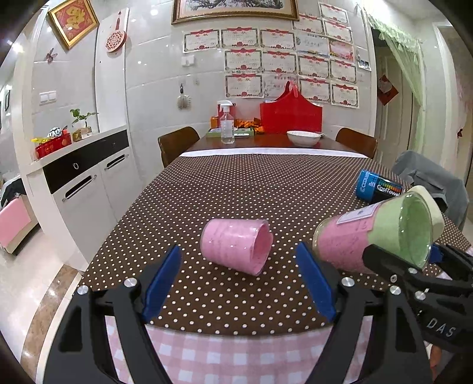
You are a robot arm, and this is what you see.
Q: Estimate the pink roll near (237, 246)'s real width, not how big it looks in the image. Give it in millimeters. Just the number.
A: 59
